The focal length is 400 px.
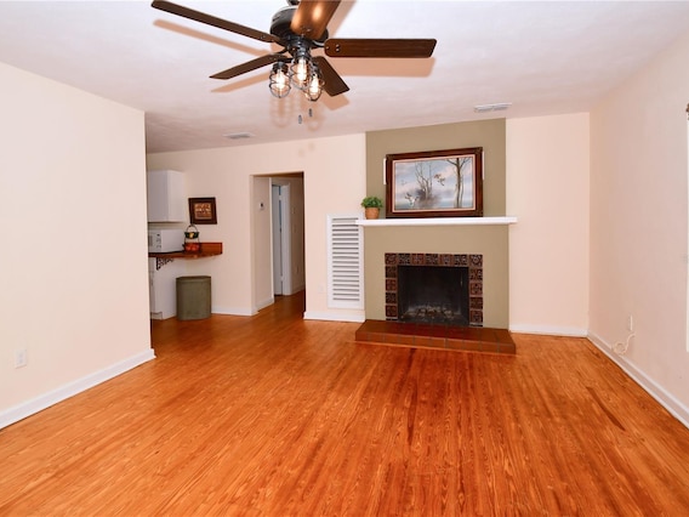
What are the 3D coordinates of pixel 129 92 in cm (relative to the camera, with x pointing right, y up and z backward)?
(-180, 138, -329)

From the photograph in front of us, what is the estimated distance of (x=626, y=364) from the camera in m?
3.38

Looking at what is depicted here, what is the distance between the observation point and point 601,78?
3.26 m

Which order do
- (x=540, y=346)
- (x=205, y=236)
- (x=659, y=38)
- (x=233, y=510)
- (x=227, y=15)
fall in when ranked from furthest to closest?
(x=205, y=236)
(x=540, y=346)
(x=659, y=38)
(x=227, y=15)
(x=233, y=510)

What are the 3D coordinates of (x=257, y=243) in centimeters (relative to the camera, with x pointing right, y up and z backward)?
(-129, 23, -589)

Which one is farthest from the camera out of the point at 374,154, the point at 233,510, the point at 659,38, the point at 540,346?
the point at 374,154

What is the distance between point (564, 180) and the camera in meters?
4.42

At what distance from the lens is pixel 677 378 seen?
265cm

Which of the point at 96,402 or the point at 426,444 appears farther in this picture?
the point at 96,402

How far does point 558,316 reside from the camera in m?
4.52

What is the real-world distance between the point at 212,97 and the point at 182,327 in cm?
301

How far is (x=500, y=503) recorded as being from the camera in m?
1.84

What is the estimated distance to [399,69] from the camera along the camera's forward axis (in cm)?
295

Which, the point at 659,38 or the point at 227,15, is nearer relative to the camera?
the point at 227,15

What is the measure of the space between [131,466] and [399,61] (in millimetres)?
3038

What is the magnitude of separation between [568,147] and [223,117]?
3.70 m

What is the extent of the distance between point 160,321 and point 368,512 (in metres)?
4.60

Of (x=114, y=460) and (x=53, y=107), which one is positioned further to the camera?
(x=53, y=107)

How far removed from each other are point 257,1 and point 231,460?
8.05 feet

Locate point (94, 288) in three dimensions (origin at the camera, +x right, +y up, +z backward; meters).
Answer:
(-2.12, -0.25, -3.32)

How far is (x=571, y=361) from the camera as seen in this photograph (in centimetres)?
368

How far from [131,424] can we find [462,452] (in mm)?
2108

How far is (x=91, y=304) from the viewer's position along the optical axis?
10.8 feet
